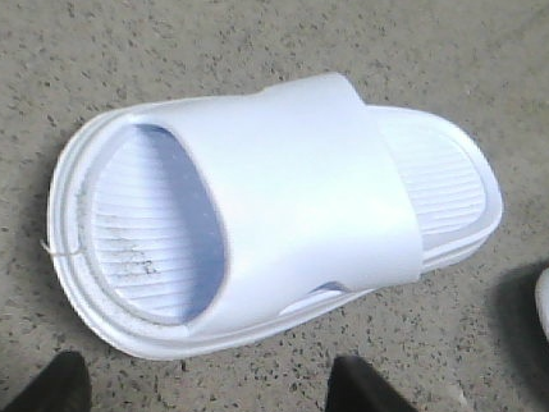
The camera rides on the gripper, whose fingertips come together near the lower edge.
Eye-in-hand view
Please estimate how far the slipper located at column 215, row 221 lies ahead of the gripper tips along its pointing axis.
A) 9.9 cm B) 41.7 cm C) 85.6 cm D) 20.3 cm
A) 9.9 cm
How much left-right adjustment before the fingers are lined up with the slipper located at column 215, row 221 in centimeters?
0.2 cm right
